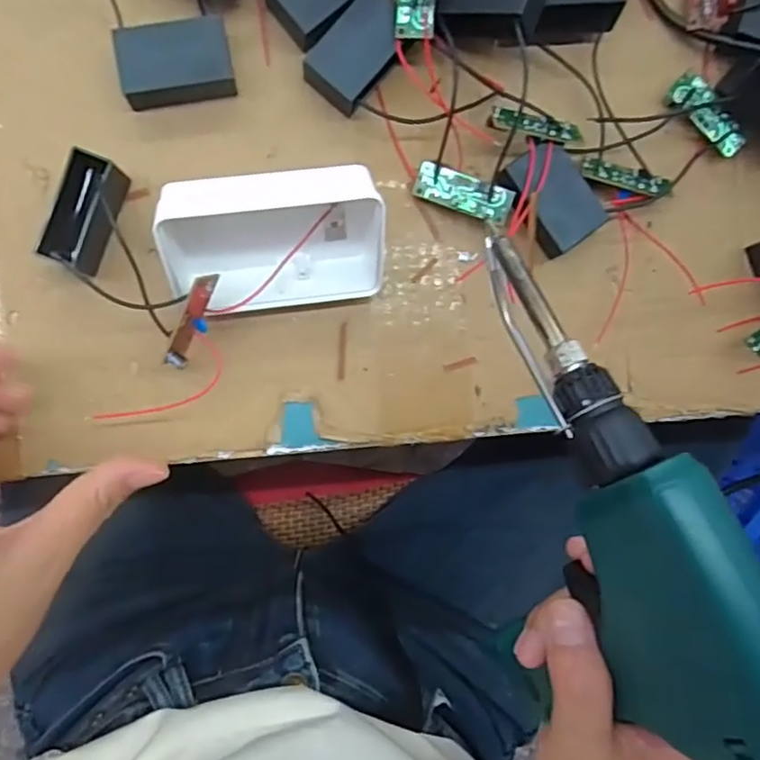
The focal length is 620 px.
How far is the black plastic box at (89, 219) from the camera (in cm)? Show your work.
Edge pixels: (105, 158), (64, 263)
Physical size ≈ 4.9 cm
Size in the image = √((105 − 64)² + (263 − 158)²) = 113 px
Depth = focal length × physical size ÷ size in the image = 620 × 4.9 ÷ 113 = 26.9 cm
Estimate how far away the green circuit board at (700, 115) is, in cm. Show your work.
Edge pixels: (674, 82), (742, 147)
Physical size ≈ 4.6 cm
Size in the image = √((742 − 674)² + (147 − 82)²) = 94 px
Depth = focal length × physical size ÷ size in the image = 620 × 4.6 ÷ 94 = 30.3 cm
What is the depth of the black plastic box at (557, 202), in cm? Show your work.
Edge pixels: (524, 153), (580, 243)
Physical size ≈ 5.0 cm
Size in the image = √((580 − 524)² + (243 − 153)²) = 106 px
Depth = focal length × physical size ÷ size in the image = 620 × 5.0 ÷ 106 = 29.2 cm
